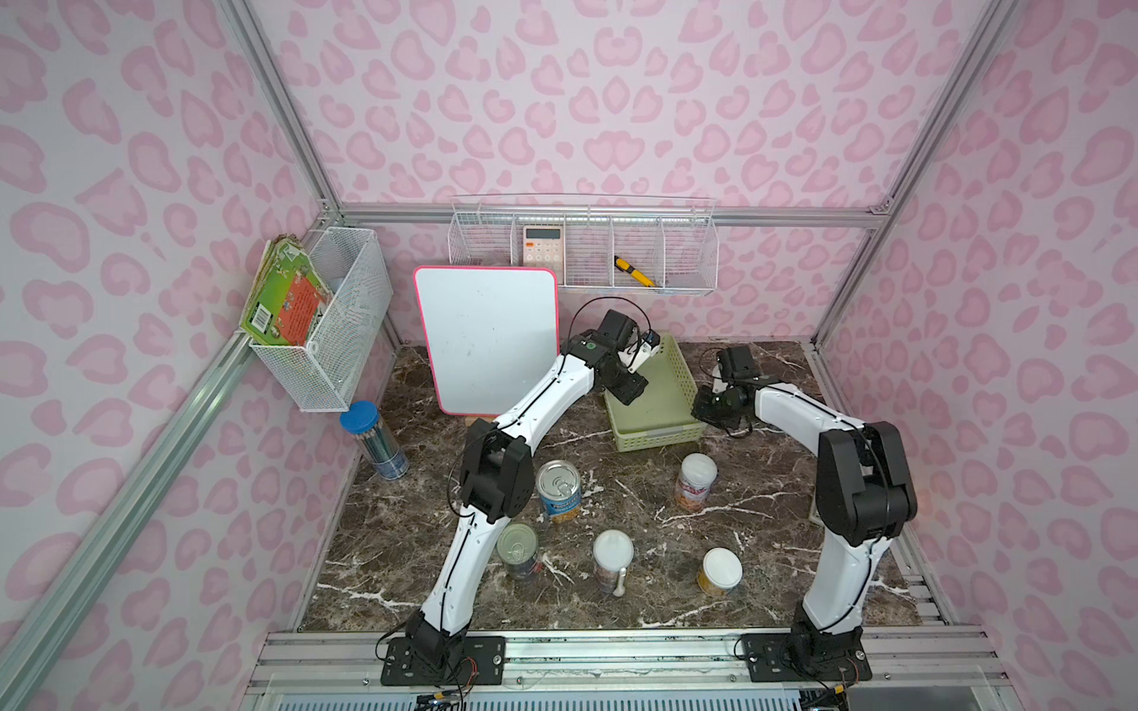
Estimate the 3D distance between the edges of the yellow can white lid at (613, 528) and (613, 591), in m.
0.125
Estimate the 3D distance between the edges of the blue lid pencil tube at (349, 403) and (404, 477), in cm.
21.8
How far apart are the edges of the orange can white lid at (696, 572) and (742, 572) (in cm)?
8.0
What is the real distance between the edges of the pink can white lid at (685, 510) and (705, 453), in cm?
13.2
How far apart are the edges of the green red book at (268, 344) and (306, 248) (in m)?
0.177
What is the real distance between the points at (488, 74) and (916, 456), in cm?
113.0
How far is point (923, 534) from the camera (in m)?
0.914
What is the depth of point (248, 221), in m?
0.745
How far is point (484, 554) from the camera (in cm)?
64.9
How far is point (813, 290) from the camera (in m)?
1.150
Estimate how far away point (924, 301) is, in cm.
90.9
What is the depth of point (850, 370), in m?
1.159
